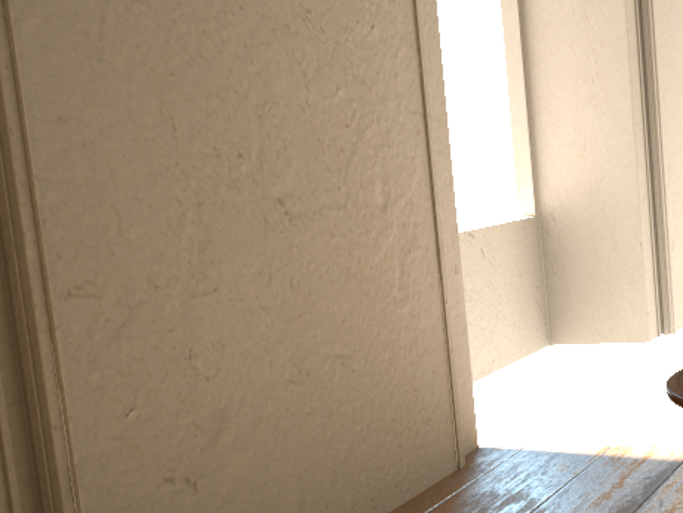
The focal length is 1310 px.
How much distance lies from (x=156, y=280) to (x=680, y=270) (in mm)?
7734

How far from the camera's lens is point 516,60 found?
11195 mm

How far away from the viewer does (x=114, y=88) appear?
15.6 ft

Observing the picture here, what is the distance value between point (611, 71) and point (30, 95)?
734cm

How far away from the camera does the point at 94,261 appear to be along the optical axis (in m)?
4.59

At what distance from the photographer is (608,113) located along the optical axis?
10.9 m

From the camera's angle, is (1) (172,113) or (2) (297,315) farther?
(2) (297,315)

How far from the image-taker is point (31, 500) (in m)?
4.36

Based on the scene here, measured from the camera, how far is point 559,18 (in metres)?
11.1

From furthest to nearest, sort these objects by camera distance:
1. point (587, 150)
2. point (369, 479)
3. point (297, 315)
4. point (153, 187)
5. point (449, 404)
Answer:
point (587, 150) → point (449, 404) → point (369, 479) → point (297, 315) → point (153, 187)

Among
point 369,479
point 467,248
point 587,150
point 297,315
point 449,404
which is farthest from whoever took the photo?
point 587,150

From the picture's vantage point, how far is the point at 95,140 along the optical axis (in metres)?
4.65

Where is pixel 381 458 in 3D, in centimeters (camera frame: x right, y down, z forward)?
(19, 98, 632)

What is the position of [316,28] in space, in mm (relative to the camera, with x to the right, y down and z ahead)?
(-104, -1011, 6036)

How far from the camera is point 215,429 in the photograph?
513 centimetres

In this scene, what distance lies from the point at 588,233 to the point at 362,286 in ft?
17.3

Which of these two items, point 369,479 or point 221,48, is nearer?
point 221,48

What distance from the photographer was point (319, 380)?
19.2 ft

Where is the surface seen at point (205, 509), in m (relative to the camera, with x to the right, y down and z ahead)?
(-0.52, 0.96, 5.04)

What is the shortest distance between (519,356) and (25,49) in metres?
6.96

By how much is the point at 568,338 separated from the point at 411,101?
4.96 metres

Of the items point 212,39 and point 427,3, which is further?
point 427,3

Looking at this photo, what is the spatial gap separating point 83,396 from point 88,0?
1338 millimetres
